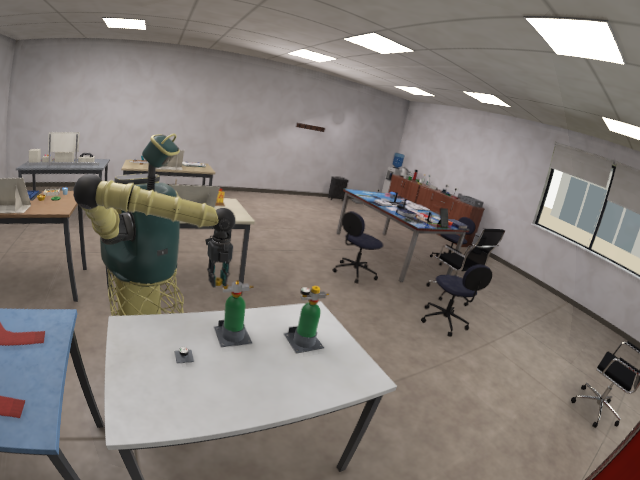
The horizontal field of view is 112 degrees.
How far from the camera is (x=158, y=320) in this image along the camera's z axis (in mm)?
1299

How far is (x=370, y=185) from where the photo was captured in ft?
26.898

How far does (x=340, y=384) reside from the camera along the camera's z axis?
1193 millimetres

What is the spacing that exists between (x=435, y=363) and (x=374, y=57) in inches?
157.06

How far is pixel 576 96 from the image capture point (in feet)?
8.522

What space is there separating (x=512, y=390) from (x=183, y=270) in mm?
3368

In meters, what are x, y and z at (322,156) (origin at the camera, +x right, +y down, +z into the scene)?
(0.057, -1.893, 7.236)

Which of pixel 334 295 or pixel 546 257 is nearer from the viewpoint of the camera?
pixel 334 295

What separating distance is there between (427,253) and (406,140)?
385.1 centimetres

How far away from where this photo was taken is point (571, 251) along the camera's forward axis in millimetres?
4392

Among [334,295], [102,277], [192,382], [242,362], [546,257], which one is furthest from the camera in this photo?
[546,257]

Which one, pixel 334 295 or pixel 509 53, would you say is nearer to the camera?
pixel 509 53

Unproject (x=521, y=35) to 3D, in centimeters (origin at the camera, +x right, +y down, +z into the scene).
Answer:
(157.7, -160.0, 185.8)

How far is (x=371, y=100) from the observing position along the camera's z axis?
721.3cm

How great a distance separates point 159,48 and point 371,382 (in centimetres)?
620.6

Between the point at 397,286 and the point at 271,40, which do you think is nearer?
the point at 397,286

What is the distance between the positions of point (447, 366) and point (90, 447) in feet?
8.812

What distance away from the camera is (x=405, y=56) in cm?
364.7

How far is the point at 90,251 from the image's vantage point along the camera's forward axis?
303.1cm

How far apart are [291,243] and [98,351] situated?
3000 millimetres

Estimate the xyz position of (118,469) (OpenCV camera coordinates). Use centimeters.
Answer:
(-101.8, 115.9, 113.6)

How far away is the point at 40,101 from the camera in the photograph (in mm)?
3977

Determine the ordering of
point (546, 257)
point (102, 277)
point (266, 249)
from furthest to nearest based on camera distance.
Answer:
point (546, 257), point (266, 249), point (102, 277)
